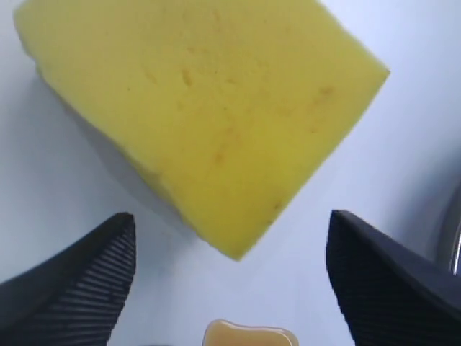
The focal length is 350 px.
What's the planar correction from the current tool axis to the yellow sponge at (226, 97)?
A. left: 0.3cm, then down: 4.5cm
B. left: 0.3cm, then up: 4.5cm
B.
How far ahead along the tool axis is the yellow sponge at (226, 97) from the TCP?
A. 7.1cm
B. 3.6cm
B.
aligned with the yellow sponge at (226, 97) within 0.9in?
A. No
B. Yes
A.
